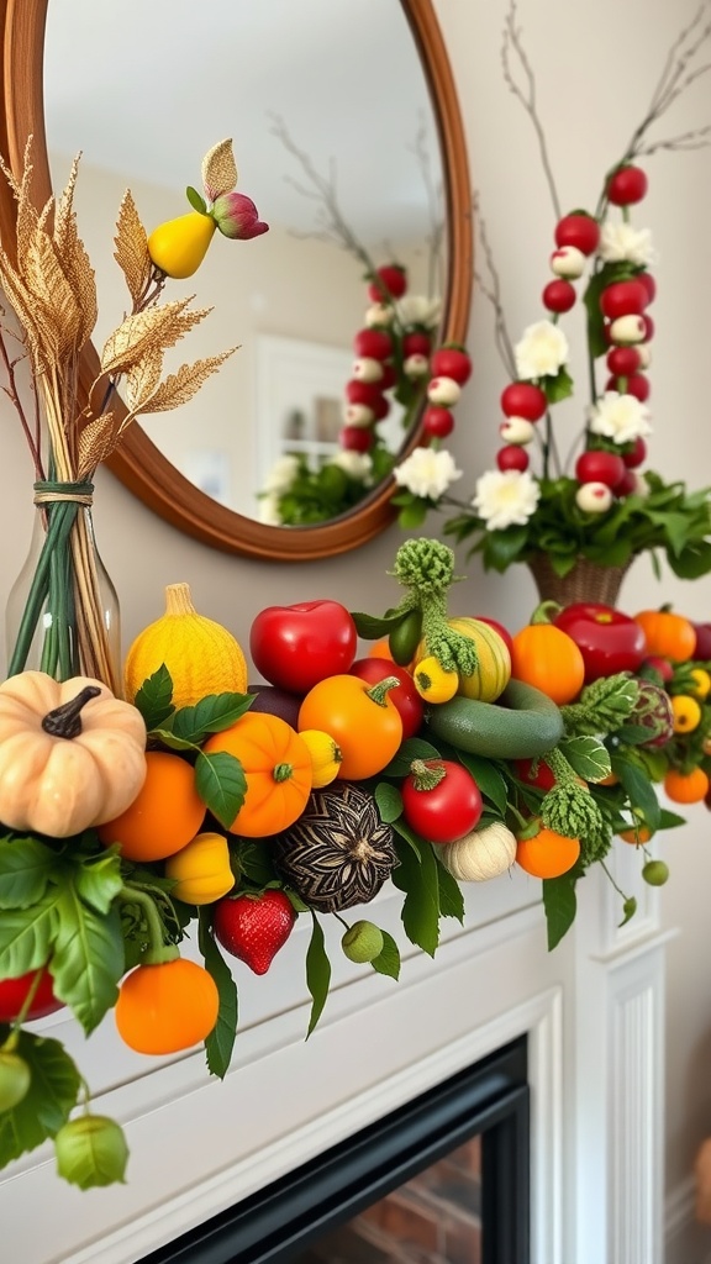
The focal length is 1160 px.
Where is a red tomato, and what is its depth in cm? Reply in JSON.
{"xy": [303, 643], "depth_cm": 95.5}
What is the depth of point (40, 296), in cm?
81.8
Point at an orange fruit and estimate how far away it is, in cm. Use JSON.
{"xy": [158, 811], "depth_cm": 78.6}
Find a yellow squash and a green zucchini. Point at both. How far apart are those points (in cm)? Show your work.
Yellow squash: pixel (187, 652), depth ≈ 90.7 cm
Green zucchini: pixel (500, 723), depth ≈ 96.2 cm
Difference in the image plane ≈ 26.0 cm
Depth difference = 96.2 − 90.7 = 5.5 cm
Straight-line distance = √(difference in the image plane² + depth difference²) = √(26.0² + 5.5²) = 26.6 cm
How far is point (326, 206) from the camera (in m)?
1.286
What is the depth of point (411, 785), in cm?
94.1
